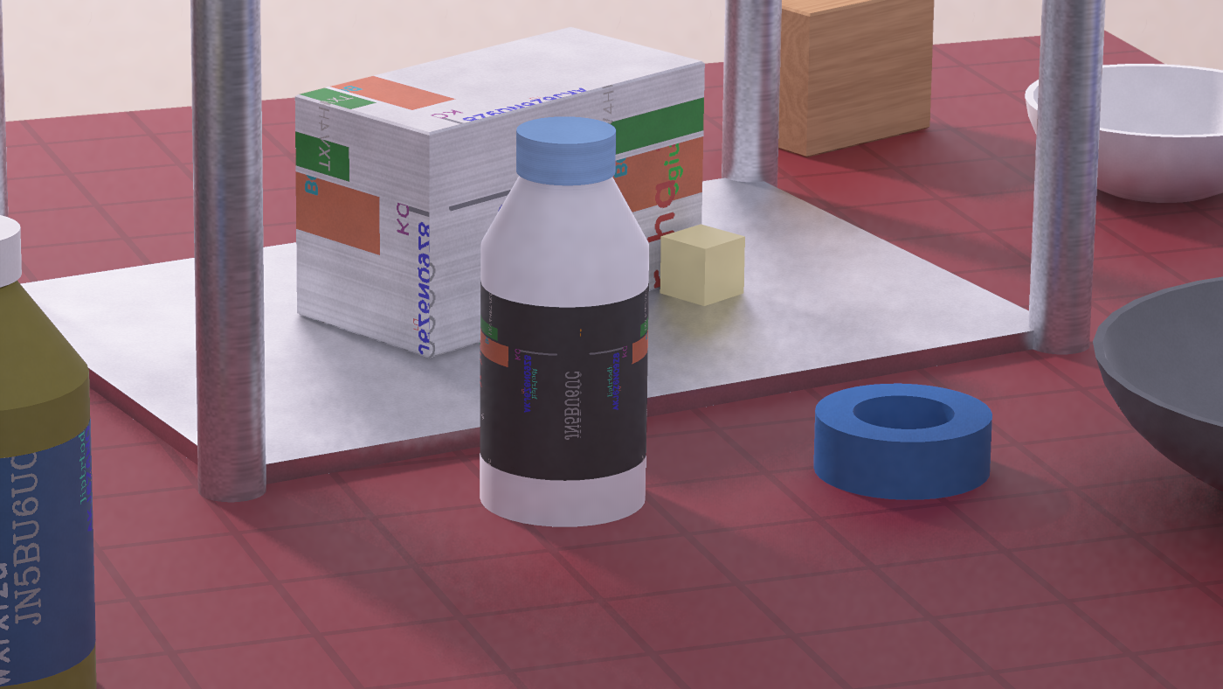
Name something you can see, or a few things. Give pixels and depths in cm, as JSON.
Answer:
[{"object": "bottle", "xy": [563, 335], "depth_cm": 142.6}, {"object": "bowl", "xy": [1157, 113], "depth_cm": 183.3}]

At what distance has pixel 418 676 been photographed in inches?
52.42

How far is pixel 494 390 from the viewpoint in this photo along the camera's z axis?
4.732ft

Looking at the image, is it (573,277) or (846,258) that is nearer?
(573,277)

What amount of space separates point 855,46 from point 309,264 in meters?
0.31

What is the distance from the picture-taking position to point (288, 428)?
1.51m

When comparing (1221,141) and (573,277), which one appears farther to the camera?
(1221,141)

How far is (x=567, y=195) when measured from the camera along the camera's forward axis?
1.42 meters

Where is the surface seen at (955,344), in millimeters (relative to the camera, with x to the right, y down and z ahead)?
(115, 0, 1596)

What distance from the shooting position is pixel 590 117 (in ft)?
5.26

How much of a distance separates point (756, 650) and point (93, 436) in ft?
0.89

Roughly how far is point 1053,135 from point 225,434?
31.1 cm

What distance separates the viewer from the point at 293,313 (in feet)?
5.31

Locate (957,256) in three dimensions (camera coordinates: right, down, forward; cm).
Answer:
(12.5, -3.2, 171.1)

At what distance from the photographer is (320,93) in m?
1.59

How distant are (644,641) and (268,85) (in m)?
2.77

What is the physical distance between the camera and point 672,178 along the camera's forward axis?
5.382 feet

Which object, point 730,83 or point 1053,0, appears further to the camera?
point 730,83
